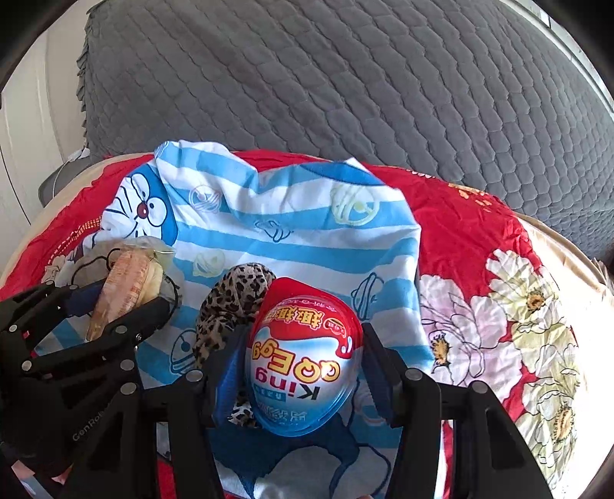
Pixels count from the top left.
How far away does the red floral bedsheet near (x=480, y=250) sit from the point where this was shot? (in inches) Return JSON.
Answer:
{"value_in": 8.5}
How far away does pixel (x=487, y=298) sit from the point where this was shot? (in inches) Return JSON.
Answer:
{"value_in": 7.0}
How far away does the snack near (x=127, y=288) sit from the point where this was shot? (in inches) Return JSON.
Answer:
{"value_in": 4.7}
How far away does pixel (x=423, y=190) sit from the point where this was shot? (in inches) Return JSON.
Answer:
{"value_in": 11.2}
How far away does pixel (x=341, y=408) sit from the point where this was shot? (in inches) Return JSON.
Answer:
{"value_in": 4.5}
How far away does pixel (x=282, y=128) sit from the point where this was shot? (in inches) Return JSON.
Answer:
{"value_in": 15.4}
